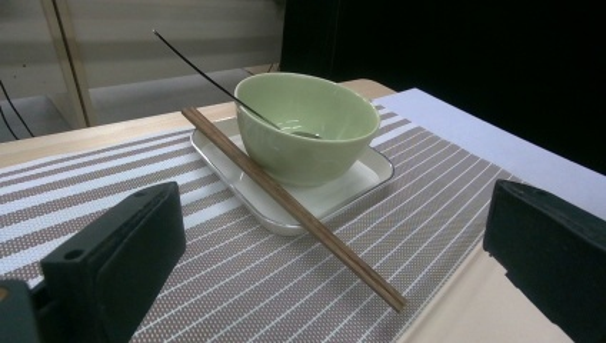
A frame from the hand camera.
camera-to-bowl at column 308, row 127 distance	30.9 cm
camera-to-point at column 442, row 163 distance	35.1 cm
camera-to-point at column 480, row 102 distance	105.8 cm
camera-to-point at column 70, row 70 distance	115.3 cm
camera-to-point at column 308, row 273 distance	20.3 cm
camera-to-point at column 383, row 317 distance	18.7 cm
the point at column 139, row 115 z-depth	156.9 cm
